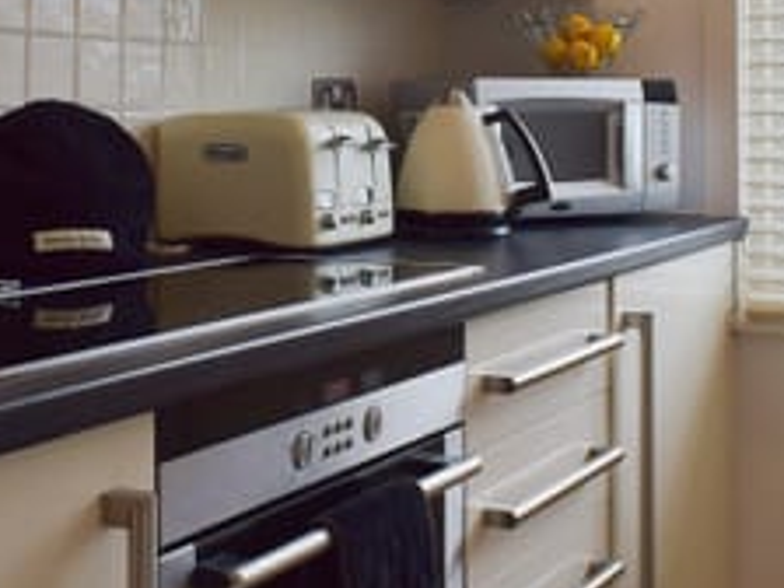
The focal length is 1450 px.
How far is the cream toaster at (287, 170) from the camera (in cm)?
202.0
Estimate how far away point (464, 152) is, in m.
2.287
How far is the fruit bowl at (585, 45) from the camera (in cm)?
271.5
